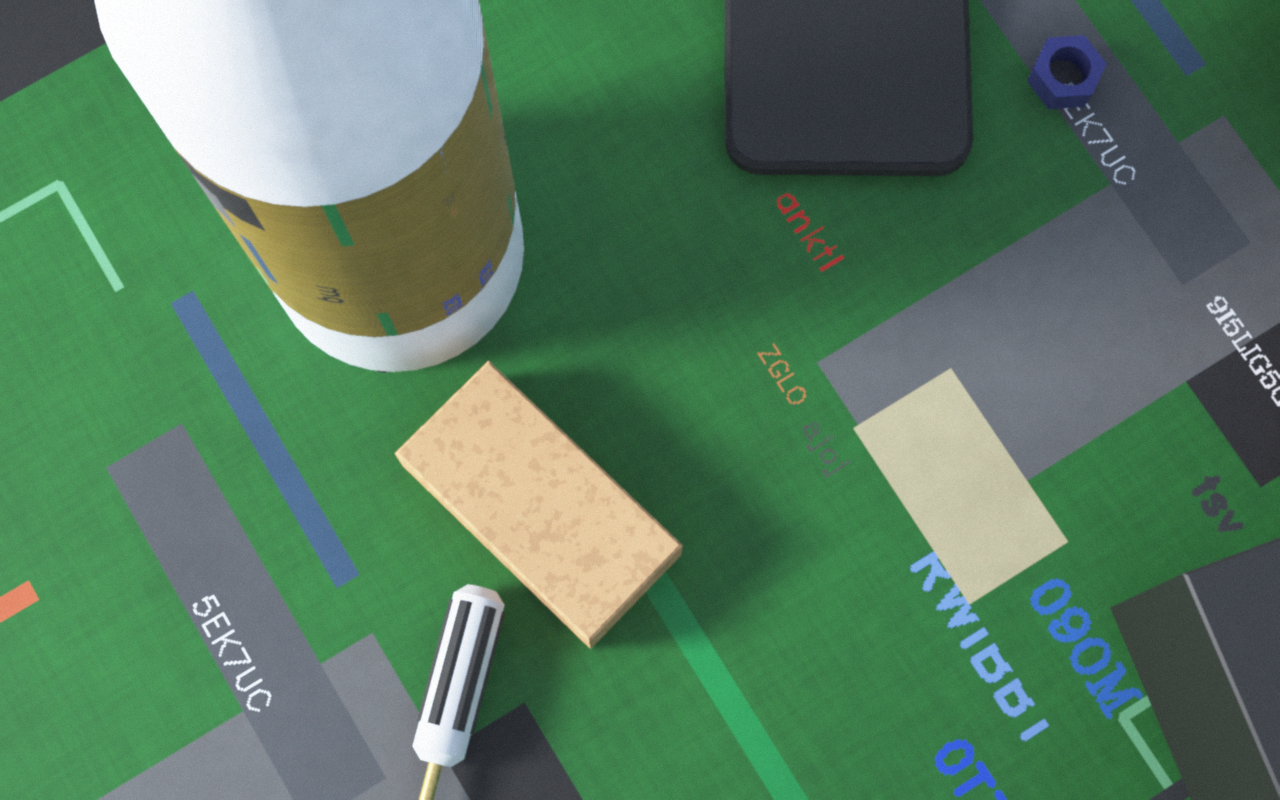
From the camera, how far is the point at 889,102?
55.9 cm

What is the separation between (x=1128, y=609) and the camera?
1.693ft

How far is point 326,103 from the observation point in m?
0.360

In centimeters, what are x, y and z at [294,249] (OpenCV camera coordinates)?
(-8.1, -3.5, 43.6)

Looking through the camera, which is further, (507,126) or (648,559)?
(507,126)

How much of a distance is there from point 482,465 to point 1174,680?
0.197 metres

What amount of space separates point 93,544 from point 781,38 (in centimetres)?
25.3

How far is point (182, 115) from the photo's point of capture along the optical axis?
366 mm

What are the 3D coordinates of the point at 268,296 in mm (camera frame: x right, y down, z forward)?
(-111, -31, 554)

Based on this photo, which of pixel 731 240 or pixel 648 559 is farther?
pixel 731 240

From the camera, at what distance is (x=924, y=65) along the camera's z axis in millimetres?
562

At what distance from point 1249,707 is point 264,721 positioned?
26.6 cm

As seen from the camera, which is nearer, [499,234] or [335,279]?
[335,279]

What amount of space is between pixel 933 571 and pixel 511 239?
154 mm

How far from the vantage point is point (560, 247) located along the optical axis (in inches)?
21.95

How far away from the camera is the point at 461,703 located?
51.2 centimetres

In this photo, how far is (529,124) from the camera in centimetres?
56.6
